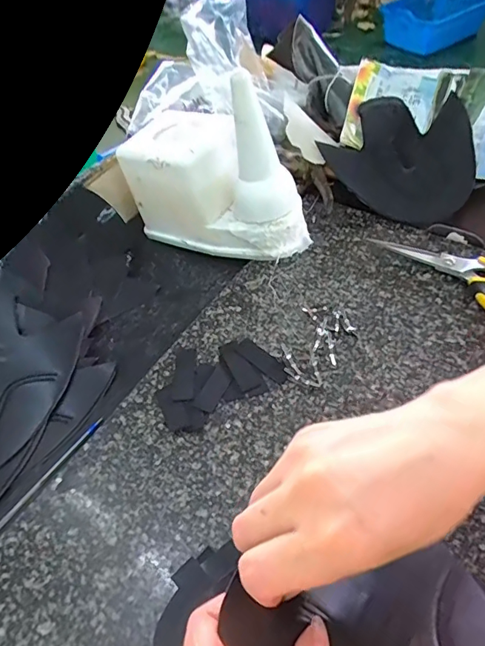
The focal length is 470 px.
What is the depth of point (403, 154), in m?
0.54
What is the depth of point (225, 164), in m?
0.46
